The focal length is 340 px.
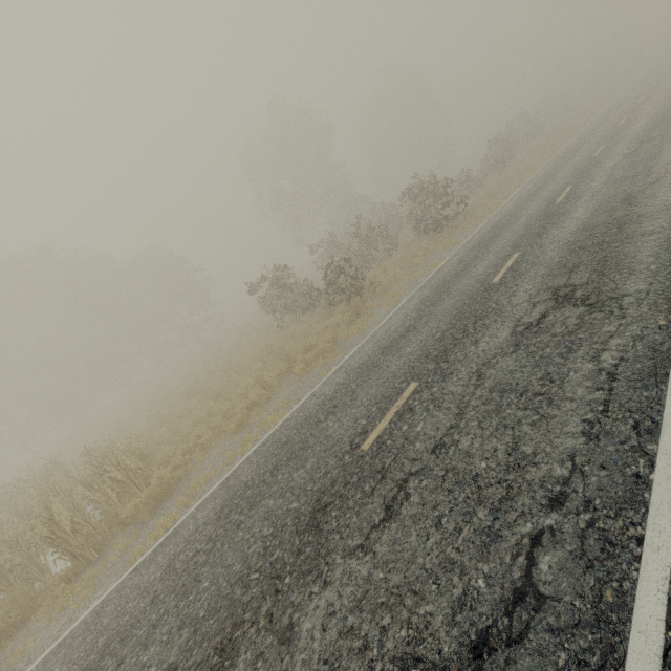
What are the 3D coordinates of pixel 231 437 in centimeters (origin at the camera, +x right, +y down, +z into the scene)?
(-314, 308, 1010)

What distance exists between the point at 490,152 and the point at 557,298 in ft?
102

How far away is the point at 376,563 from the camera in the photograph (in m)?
3.76

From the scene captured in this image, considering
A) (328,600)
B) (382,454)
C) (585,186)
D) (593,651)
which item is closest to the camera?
(593,651)

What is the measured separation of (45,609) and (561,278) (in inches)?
513

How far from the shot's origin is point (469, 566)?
3.26m

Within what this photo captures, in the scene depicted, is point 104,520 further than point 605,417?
Yes

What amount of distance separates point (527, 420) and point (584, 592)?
79.4 inches

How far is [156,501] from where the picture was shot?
352 inches

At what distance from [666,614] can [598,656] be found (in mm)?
572

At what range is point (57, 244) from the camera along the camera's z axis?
3234cm

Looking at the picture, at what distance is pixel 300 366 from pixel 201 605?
722 centimetres

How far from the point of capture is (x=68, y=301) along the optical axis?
31.0m

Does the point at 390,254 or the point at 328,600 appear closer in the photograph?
the point at 328,600

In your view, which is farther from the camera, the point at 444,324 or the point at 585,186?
the point at 585,186

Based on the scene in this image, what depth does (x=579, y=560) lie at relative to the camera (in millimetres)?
2881

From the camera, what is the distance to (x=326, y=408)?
7809 millimetres

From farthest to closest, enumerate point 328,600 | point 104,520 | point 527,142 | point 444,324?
point 527,142, point 104,520, point 444,324, point 328,600

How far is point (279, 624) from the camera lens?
375cm

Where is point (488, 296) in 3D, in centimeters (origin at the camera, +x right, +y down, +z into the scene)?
(374, -96, 823)

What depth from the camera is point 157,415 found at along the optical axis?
17016mm
